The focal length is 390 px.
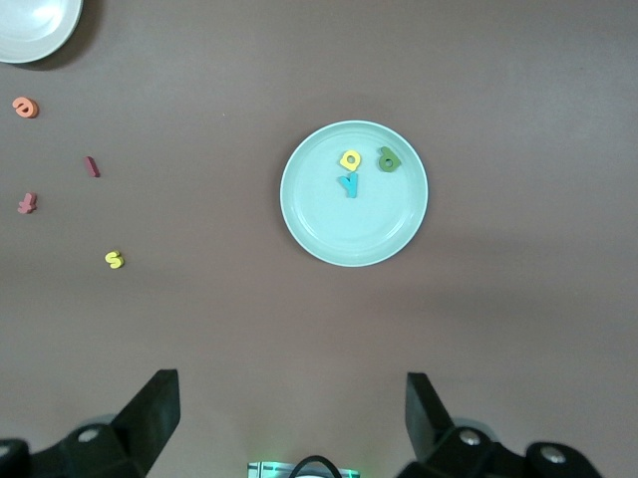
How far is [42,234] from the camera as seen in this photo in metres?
0.57

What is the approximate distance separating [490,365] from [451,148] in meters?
0.35

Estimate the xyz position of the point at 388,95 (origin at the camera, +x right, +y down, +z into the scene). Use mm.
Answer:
(89, -193, 510)

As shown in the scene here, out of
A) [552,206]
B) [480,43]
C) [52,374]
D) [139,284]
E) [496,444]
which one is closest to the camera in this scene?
[496,444]

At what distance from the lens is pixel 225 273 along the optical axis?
1.905ft

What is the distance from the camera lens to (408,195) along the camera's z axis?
0.54m

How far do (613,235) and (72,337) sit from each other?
84.3 cm

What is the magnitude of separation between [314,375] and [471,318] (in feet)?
0.86

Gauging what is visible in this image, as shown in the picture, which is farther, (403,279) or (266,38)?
(403,279)

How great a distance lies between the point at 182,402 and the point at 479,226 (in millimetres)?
554

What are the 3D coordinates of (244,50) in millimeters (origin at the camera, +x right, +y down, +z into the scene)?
(-100, -248, 499)

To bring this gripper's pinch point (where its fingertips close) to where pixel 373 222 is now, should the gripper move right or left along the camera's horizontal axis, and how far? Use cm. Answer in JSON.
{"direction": "right", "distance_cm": 8.5}

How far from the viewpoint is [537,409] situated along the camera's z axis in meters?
0.63

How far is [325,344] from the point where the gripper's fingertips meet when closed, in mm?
457

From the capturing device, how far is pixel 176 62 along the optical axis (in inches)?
19.83

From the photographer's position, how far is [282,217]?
556 millimetres

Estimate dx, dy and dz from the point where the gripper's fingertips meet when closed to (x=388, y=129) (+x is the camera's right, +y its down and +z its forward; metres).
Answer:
(0.097, -0.202, 0.331)

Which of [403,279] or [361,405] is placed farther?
[361,405]

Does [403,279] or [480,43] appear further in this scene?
[403,279]

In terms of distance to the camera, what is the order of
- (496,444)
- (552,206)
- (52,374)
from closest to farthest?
(496,444) → (552,206) → (52,374)

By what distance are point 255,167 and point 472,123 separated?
301 mm

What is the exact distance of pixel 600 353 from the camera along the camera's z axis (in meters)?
0.60

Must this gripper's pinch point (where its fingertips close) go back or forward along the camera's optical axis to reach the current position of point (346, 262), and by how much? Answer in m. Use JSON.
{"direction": "forward", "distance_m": 0.386}

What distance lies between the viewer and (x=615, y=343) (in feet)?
1.97

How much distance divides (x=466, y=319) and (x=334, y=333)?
8.04 inches

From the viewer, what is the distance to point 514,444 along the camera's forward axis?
0.65 meters

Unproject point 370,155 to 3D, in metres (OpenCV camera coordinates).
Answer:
(0.067, -0.116, 0.526)
